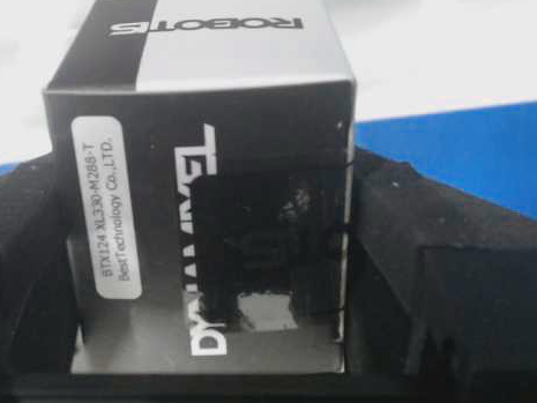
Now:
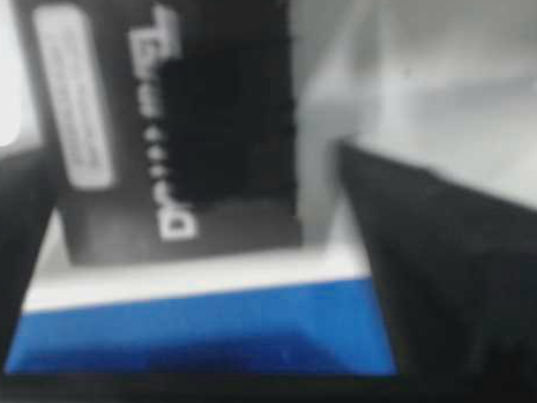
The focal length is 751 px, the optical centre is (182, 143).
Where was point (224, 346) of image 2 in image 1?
hidden
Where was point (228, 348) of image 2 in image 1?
hidden
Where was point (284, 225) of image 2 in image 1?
moved
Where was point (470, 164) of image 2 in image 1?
[498, 43]
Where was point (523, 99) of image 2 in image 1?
out of view
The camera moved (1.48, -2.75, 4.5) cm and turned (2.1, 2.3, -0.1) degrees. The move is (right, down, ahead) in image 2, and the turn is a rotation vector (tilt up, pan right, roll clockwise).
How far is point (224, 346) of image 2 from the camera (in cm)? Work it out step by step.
Match in image 1: hidden, so can't triangulate
Depth by eye ~ 21.7 cm
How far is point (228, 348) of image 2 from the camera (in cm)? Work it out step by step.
Match in image 1: hidden, so can't triangulate
Depth by eye ~ 21.7 cm
